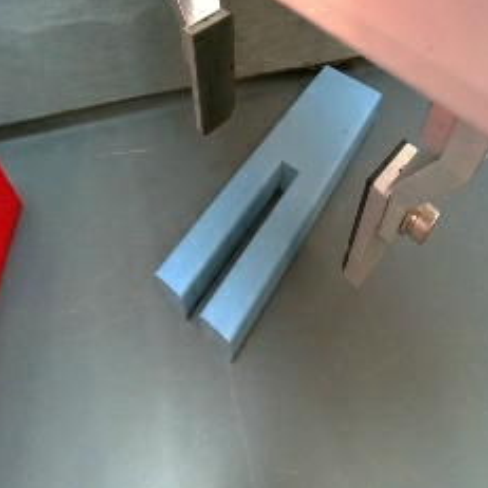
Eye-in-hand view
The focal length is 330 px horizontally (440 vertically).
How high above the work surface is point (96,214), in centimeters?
0.0 cm
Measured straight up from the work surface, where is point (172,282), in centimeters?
1.5 cm
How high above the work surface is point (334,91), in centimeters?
1.5 cm
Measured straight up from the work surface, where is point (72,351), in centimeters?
0.0 cm
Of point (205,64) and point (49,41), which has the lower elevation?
Point (49,41)
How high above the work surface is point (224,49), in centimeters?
5.6 cm
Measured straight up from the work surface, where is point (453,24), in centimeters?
10.4 cm
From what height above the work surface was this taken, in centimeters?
13.1 cm
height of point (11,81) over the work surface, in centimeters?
2.0 cm
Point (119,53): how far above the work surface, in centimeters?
2.3 cm
